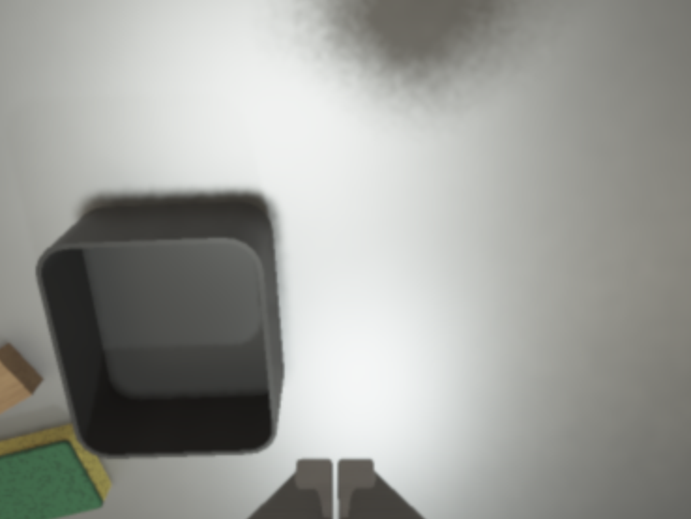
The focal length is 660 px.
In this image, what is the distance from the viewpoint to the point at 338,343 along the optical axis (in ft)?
1.478

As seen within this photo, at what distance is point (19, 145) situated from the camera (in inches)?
15.53

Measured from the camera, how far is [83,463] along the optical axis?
0.464m

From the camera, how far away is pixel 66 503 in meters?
0.469

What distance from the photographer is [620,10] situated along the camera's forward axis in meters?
0.371

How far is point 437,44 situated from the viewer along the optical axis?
0.376 m

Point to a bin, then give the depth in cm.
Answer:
(167,328), 44.1 cm

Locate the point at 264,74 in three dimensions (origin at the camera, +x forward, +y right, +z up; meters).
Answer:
(0.381, -0.047, 0.107)

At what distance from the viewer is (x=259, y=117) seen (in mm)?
390

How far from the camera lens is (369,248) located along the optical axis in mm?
423

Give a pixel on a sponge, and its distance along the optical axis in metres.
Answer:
(29,480), 0.461 metres
